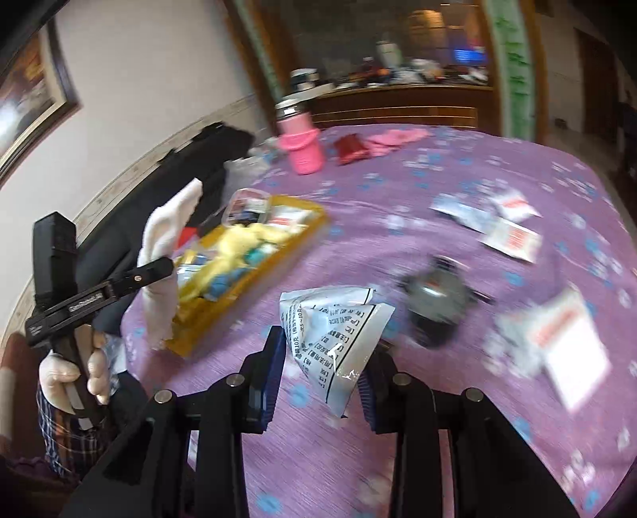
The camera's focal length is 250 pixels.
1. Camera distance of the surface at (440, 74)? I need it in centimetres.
I'd estimate 80 cm.
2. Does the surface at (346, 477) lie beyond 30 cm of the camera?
No
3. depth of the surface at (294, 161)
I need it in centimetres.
54 cm or so.
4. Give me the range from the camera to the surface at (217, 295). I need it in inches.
That's 13 in.
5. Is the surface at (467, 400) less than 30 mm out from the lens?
No
